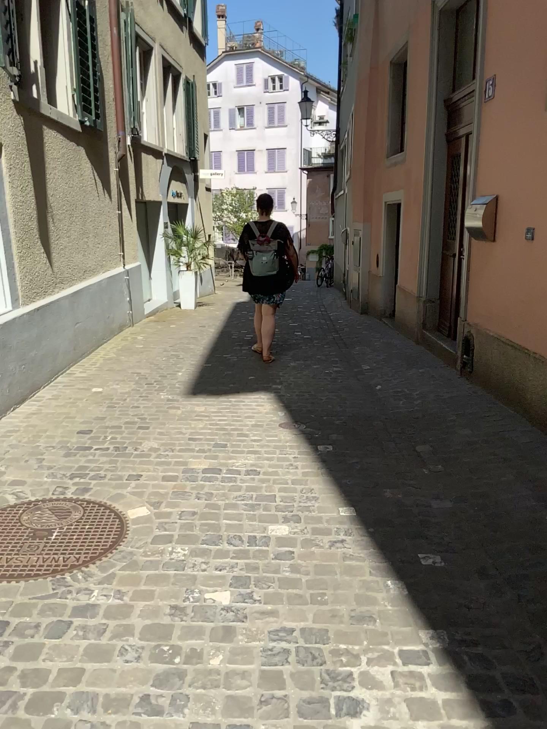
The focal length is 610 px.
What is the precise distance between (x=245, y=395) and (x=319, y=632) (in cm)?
284

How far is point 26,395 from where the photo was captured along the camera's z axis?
4348mm

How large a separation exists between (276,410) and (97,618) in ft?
8.23

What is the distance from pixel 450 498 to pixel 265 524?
94 centimetres

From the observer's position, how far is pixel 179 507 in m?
2.84

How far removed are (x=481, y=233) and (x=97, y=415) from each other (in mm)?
3153

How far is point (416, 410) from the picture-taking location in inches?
173

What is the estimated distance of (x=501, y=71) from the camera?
14.1 ft

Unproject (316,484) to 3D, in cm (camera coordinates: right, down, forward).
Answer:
(21, 63, 313)

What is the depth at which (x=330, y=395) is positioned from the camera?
482cm

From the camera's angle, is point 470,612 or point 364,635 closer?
point 364,635

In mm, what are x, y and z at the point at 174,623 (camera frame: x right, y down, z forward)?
(-331, 859, 1995)

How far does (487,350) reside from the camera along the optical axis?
4.60 m

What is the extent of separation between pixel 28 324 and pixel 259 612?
3.09 m

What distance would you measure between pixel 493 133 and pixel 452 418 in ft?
6.98

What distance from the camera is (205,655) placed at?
1855 mm

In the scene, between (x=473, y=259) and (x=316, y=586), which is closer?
(x=316, y=586)

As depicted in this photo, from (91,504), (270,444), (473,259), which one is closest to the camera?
(91,504)

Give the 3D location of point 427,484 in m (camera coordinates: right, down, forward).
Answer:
(0.79, 0.63, 3.14)

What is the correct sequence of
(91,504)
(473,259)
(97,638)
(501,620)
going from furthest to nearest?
1. (473,259)
2. (91,504)
3. (501,620)
4. (97,638)

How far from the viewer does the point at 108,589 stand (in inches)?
85.4

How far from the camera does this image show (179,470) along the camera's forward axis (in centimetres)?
328

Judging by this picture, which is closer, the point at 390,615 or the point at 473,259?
the point at 390,615
